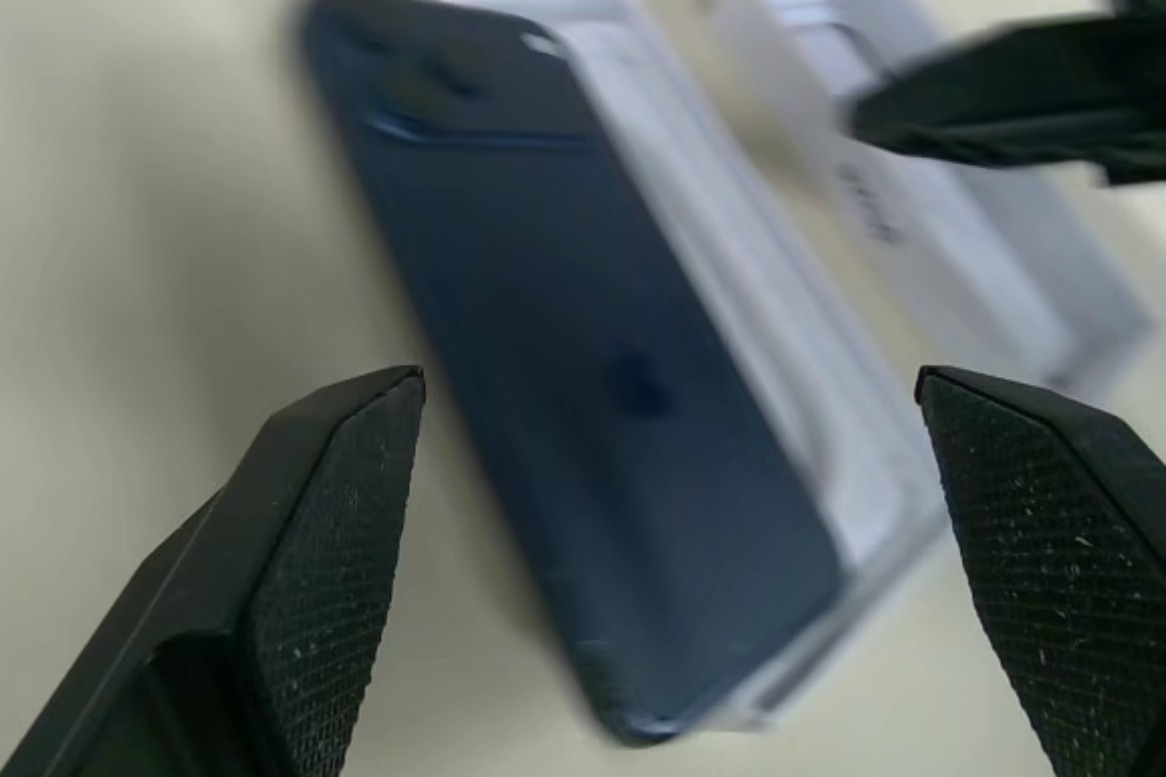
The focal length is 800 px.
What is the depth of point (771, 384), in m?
0.217
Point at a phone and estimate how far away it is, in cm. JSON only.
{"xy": [672, 535], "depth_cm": 15.1}
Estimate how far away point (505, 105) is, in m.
0.186
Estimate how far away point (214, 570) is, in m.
0.060
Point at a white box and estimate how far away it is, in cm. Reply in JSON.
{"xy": [987, 253], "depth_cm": 30.7}
